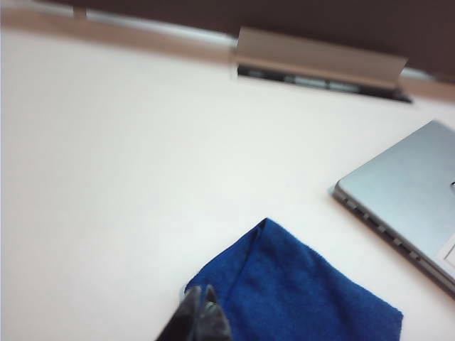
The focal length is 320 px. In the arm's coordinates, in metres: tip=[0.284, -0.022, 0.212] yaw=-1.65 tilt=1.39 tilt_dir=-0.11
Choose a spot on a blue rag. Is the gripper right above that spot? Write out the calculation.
Blue rag: pixel (280, 293)
Where the gripper would land: below the picture
Gap right in the picture ≈ 0.082 m
Gap up in the picture ≈ 0.108 m
Picture right, in the arm's axes = (cos(yaw), sin(yaw)) = (cos(-1.65), sin(-1.65)) = (-0.079, -0.997)
Picture up, in the arm's axes = (-sin(yaw), cos(yaw)) = (0.997, -0.079)
Move = gap right · picture right + gap up · picture up = 0.082 · (-0.079, -0.997) + 0.108 · (0.997, -0.079) = (0.101, -0.090) m
New position = tip + move = (0.284, -0.022) + (0.101, -0.090) = (0.385, -0.112) m
Length of the move = √(0.101² + (-0.090)²) = 0.135 m
Lined up (within 0.02 m)? 0.135 ≥ 0.02, so no
